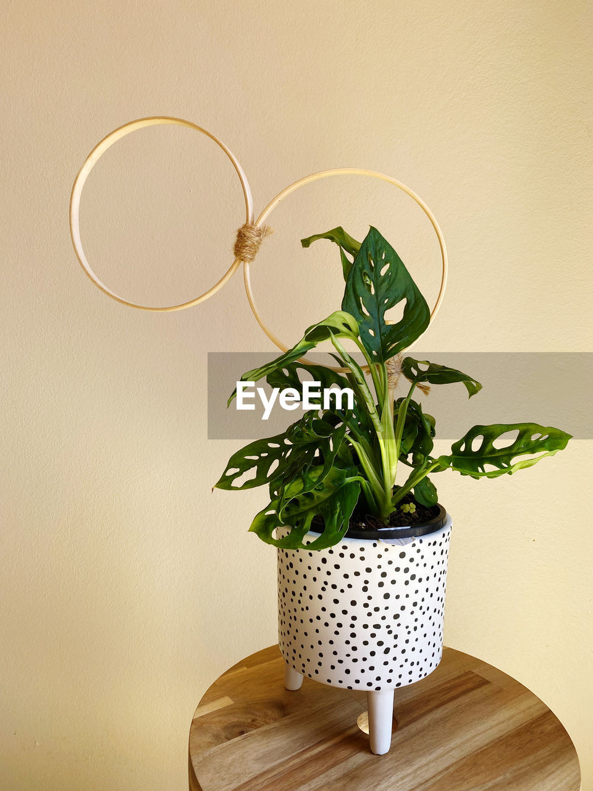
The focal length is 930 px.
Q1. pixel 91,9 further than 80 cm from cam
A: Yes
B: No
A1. A

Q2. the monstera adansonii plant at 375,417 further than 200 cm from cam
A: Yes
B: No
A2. B

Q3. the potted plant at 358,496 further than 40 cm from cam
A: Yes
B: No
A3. A

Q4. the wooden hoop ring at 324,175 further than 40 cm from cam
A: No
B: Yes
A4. B

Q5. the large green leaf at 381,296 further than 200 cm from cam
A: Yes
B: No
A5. B

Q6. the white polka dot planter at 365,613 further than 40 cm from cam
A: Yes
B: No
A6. A

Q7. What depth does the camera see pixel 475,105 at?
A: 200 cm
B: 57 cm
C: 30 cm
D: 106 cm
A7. D

